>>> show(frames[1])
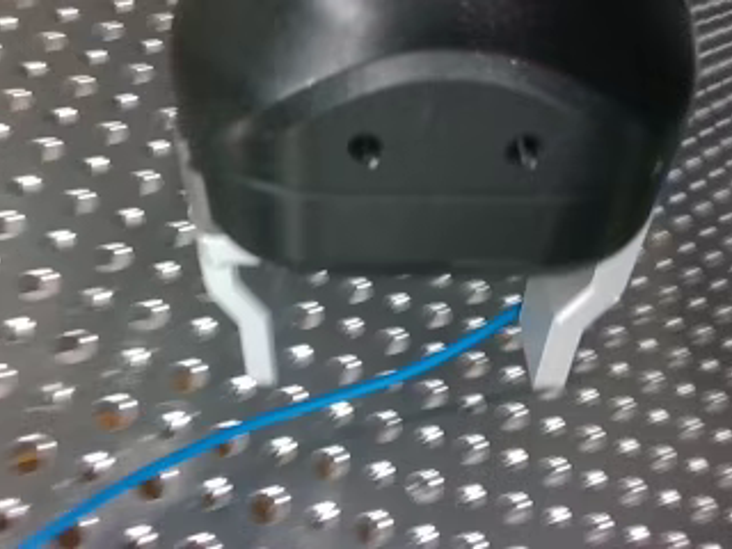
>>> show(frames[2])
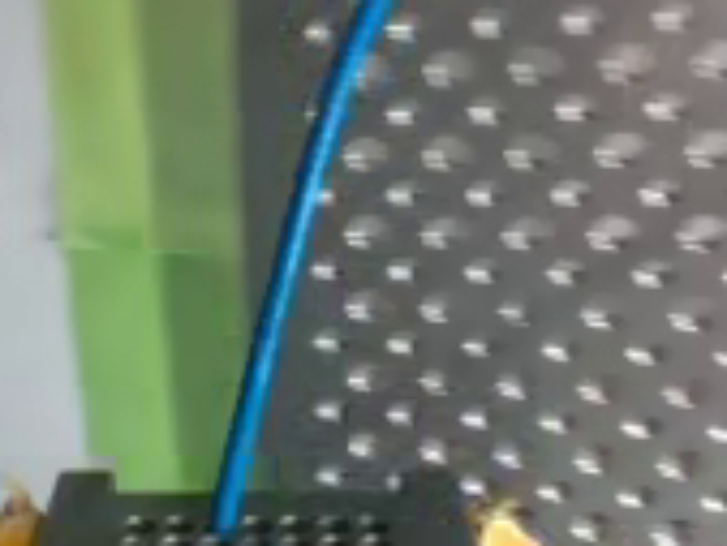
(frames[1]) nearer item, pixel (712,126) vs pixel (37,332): Pixel (37,332).
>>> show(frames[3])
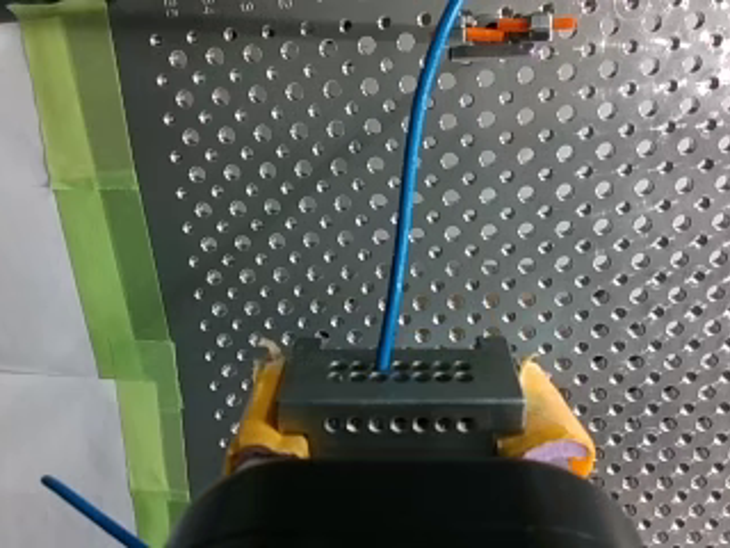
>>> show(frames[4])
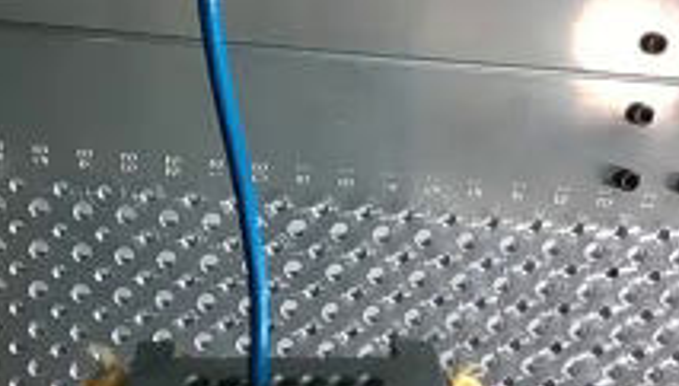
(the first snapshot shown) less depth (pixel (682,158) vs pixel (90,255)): Pixel (90,255).
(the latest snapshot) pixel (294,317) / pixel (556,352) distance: 12.9 cm.
